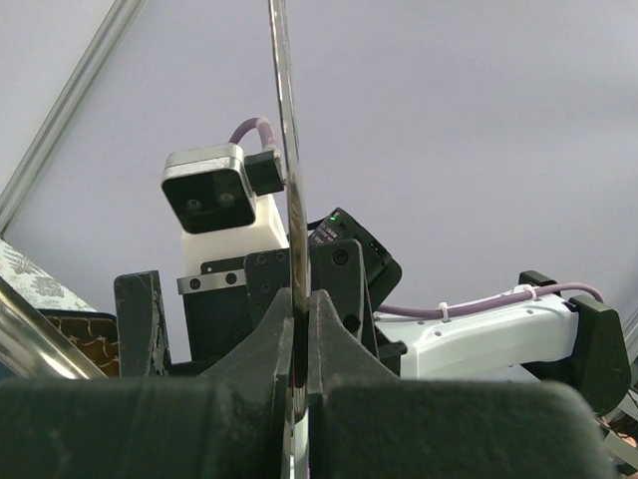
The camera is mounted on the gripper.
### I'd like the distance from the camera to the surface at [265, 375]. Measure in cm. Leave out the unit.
7.7

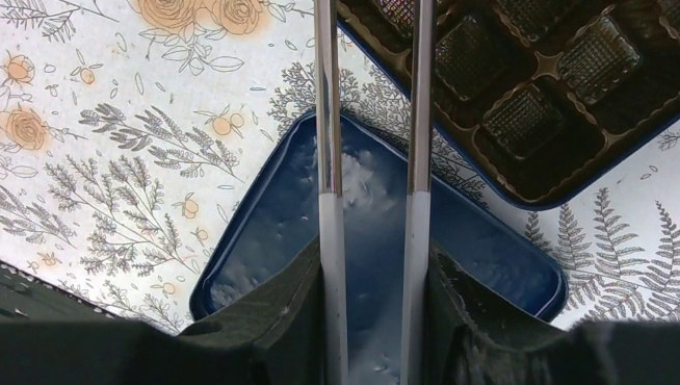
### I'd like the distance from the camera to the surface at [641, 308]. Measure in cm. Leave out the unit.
24.6

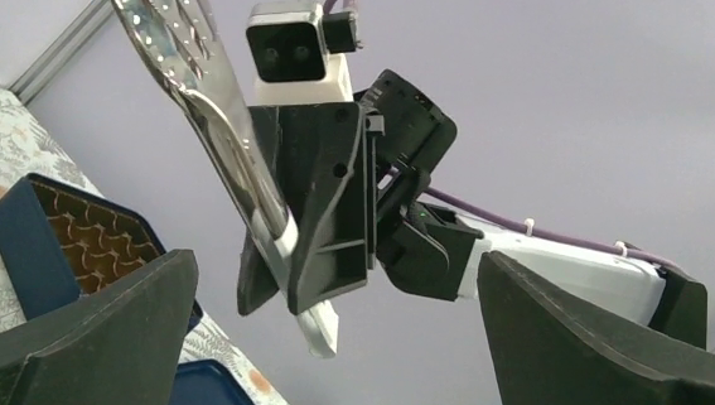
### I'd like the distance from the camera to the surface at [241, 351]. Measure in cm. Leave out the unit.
84.0

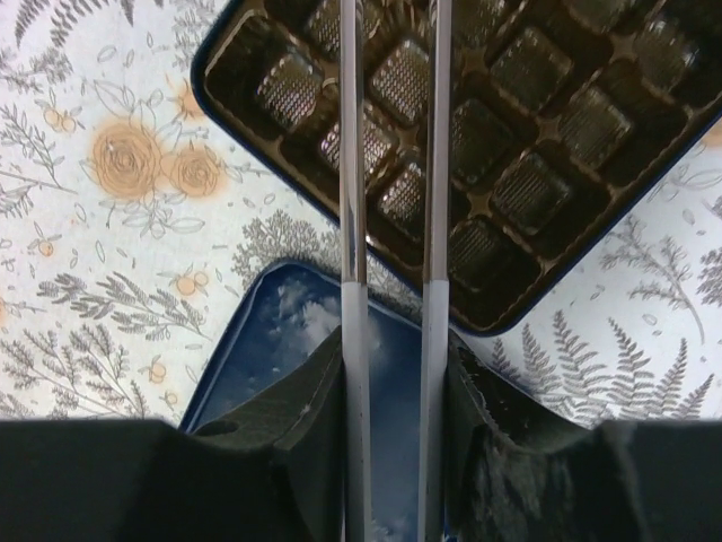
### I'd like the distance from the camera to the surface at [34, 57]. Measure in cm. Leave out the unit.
28.2

